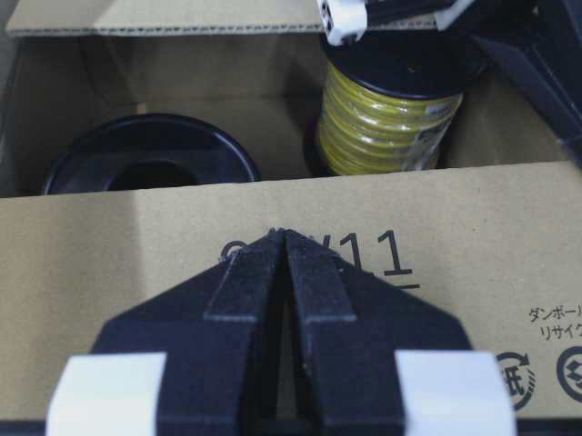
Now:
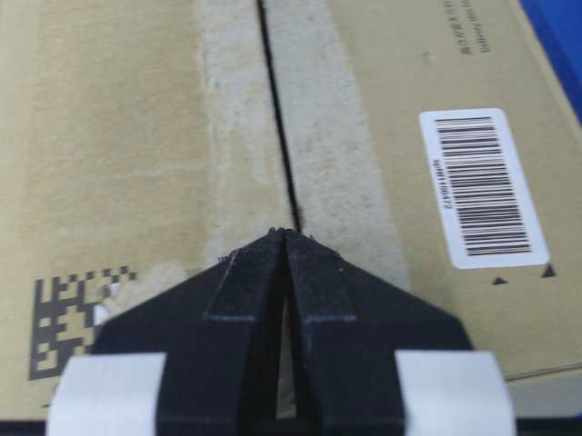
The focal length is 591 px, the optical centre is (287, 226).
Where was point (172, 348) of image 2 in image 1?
on the gripper
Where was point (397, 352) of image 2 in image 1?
on the gripper
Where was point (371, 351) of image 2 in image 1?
on the gripper
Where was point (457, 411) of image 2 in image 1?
on the gripper
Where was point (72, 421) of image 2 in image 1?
on the gripper
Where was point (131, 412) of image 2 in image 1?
on the gripper
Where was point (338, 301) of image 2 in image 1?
on the gripper
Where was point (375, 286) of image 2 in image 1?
on the gripper
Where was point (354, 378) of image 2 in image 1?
on the gripper
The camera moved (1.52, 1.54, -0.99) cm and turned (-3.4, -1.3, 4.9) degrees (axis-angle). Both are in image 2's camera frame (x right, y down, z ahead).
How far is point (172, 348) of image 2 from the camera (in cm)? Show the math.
Match in image 1: it moves with the camera, so can't triangulate
Depth ≈ 8.8 cm
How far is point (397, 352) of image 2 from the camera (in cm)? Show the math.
Match in image 1: it moves with the camera, so can't triangulate
Depth ≈ 8.4 cm
